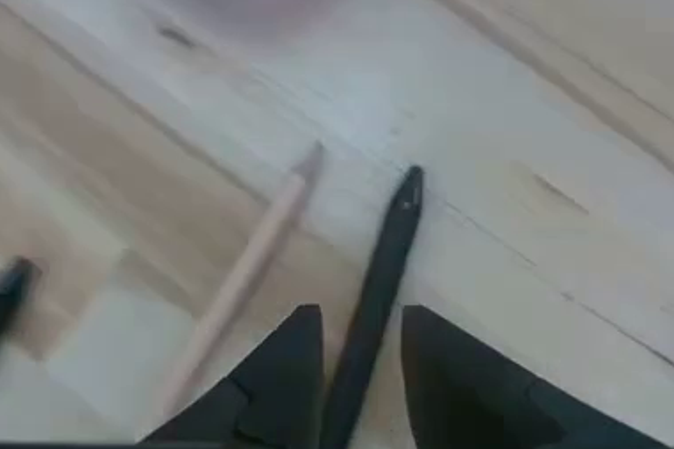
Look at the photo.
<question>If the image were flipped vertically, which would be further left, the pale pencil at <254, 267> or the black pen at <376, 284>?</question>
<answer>the pale pencil</answer>
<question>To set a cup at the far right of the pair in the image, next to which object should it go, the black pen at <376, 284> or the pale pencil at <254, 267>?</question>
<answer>the black pen</answer>
